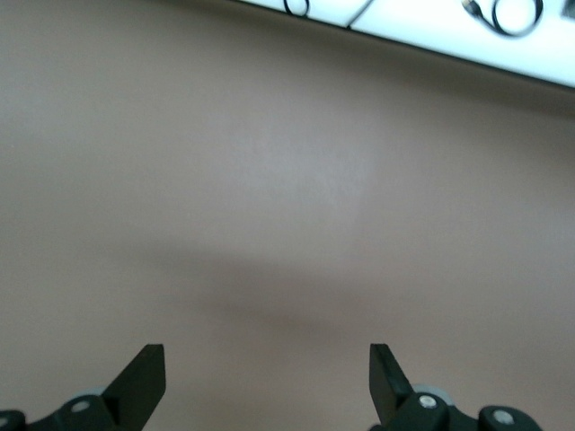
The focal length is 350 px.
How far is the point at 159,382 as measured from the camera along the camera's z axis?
5.71 inches

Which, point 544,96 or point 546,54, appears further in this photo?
point 544,96

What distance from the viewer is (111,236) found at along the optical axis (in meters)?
0.575

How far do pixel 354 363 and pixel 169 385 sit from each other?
1.038 feet

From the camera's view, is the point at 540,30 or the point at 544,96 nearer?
the point at 540,30

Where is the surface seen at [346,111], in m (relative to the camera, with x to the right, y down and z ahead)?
(0.092, -0.177, 0.571)

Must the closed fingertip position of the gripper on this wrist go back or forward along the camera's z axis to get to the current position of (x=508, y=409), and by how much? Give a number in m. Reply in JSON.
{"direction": "back", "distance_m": 0.068}

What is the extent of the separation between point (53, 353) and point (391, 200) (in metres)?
0.623

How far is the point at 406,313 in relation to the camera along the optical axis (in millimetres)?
588

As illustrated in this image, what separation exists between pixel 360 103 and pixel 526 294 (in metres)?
0.430

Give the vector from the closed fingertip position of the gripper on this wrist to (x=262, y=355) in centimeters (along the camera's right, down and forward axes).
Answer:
(-3.6, 16.8, 42.3)

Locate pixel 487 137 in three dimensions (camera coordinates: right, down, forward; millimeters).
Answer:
(329, -136, 576)

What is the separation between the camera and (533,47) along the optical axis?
0.517 meters

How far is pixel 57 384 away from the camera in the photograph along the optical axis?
1.916ft

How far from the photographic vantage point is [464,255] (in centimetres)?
58.5

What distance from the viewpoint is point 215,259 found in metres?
0.579

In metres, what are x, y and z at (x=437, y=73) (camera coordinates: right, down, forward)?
(0.242, -0.241, 0.570)

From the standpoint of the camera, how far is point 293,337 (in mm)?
587

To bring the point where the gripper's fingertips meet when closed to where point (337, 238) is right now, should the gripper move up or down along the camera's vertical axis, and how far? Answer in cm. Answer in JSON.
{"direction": "up", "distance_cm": 3.1}

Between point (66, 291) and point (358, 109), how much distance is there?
22.54 inches

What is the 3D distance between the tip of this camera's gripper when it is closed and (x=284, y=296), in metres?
0.425

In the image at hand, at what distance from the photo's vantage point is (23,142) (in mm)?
565

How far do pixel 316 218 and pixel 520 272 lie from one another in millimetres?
360

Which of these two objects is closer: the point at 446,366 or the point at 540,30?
the point at 540,30

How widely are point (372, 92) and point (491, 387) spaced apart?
1.785ft
